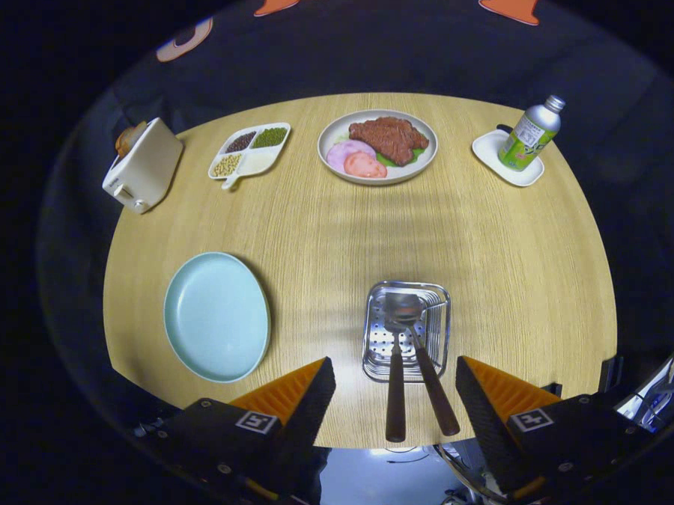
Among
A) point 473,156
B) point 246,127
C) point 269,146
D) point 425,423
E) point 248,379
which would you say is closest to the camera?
point 425,423

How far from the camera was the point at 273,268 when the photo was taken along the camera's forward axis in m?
0.34

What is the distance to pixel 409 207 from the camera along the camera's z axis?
1.114 feet

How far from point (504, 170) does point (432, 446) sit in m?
0.52

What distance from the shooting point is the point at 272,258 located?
13.77 inches

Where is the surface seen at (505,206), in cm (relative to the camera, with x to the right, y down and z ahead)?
(25.7, -8.8, 31.1)

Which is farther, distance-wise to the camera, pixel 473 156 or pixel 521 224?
pixel 473 156

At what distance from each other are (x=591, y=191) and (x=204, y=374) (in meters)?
1.18

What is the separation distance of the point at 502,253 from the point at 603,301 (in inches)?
9.38

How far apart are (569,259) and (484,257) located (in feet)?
0.54

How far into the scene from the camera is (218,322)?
323 mm

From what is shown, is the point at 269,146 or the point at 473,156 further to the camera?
the point at 269,146

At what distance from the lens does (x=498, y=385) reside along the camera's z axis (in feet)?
0.27

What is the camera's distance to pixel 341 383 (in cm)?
27.2

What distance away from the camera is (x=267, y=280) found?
0.34 m

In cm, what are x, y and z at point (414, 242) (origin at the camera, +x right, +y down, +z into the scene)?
(10.4, -1.7, 31.9)

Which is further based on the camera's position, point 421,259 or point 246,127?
point 246,127

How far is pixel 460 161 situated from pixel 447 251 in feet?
0.64

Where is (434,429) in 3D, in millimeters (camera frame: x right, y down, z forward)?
(111, 269, 223)

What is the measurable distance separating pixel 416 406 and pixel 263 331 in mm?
231

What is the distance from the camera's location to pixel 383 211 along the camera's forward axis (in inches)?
13.55

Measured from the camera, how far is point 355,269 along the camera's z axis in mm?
322

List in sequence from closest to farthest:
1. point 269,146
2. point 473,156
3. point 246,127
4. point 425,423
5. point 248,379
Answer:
1. point 425,423
2. point 248,379
3. point 473,156
4. point 269,146
5. point 246,127
